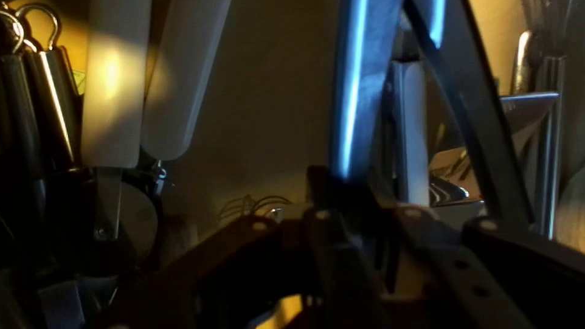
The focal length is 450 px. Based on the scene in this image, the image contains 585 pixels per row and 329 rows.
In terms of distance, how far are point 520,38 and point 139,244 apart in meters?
0.250

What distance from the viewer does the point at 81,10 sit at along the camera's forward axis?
8.56 inches

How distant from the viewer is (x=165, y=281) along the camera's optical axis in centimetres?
9.7

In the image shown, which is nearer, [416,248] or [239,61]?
[416,248]

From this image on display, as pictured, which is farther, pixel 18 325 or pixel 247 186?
pixel 247 186

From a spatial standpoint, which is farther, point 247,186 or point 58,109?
point 247,186

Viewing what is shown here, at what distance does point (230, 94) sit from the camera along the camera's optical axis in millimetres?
249

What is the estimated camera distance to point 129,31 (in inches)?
8.46

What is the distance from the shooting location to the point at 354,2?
0.397 ft

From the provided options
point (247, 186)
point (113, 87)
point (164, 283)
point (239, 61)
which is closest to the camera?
point (164, 283)

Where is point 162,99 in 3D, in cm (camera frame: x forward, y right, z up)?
(23.1, -6.9, 3.5)

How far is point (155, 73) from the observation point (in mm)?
228

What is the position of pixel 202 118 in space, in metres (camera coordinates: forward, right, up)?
(0.250, -0.051, 0.026)

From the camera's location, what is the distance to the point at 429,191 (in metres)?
0.283

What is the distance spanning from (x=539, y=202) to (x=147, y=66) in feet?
0.839

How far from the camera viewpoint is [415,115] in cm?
25.3

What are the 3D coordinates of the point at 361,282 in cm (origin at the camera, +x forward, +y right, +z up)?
(9.4, 1.4, -2.4)

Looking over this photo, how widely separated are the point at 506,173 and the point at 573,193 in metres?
0.190

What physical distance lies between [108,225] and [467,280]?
19.7 cm

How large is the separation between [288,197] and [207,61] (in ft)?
0.320

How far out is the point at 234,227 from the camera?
12.0cm

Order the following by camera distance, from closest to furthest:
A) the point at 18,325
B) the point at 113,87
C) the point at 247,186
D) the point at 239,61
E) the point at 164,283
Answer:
the point at 164,283 < the point at 18,325 < the point at 113,87 < the point at 239,61 < the point at 247,186

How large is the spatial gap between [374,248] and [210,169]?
14.1 centimetres
